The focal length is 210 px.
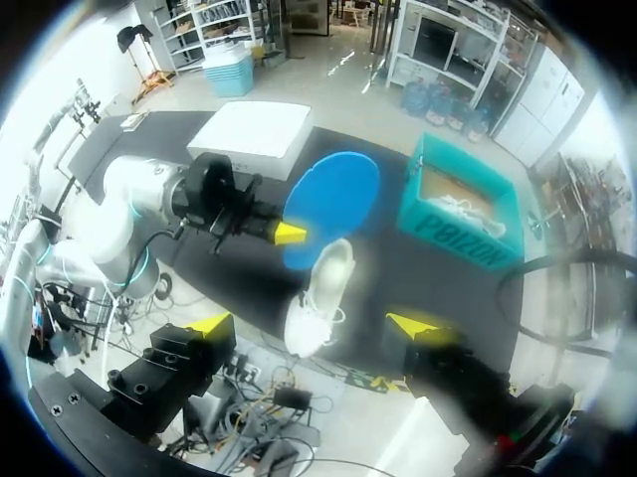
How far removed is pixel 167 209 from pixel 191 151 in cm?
51.5

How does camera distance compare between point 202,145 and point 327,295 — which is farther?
point 202,145

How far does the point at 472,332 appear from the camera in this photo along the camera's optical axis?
0.451 metres

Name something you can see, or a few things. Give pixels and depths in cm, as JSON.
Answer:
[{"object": "shoe", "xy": [320, 298], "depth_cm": 44.0}]

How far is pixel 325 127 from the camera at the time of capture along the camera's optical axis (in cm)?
181.0

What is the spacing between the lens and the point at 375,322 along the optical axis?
1.588 feet

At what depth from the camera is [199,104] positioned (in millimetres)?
2102

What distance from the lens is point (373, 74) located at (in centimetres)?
225.7

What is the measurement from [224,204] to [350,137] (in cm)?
62.1

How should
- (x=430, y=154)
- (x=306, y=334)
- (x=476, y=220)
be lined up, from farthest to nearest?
(x=430, y=154)
(x=476, y=220)
(x=306, y=334)

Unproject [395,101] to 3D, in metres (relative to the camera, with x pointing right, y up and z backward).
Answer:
(1.019, 1.704, -2.014)

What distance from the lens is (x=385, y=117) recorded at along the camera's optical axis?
188.0cm

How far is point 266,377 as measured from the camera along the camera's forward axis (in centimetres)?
95.8

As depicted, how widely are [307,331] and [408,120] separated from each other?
236.5 centimetres

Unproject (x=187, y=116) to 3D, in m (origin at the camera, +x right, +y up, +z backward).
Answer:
(-0.659, 0.658, -0.824)

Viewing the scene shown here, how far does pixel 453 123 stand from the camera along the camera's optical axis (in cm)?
177.4

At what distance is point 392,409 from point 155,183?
1.539 metres

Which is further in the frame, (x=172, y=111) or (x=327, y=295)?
(x=172, y=111)
